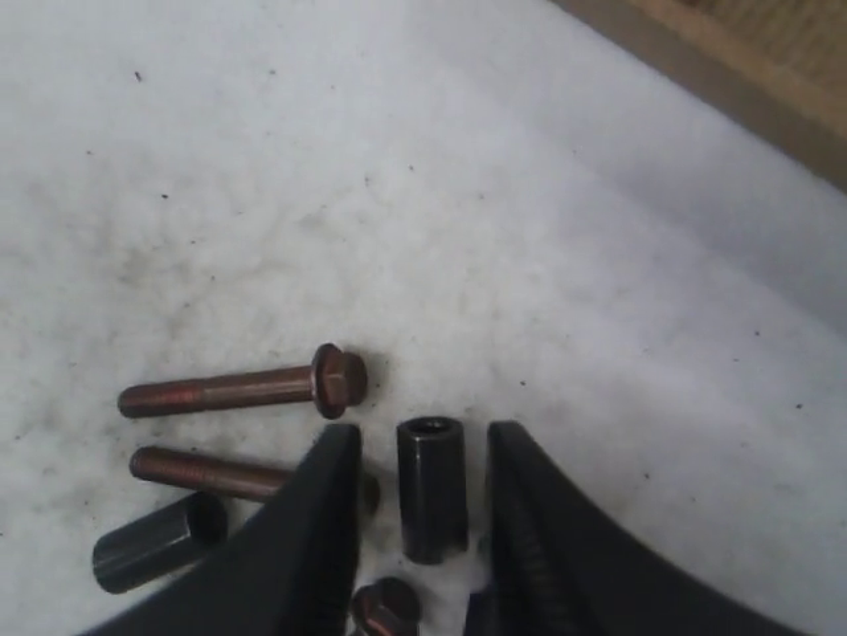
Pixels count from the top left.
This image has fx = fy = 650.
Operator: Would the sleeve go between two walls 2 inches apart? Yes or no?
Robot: yes
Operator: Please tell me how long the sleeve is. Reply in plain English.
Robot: It comes to about 1.4 inches.
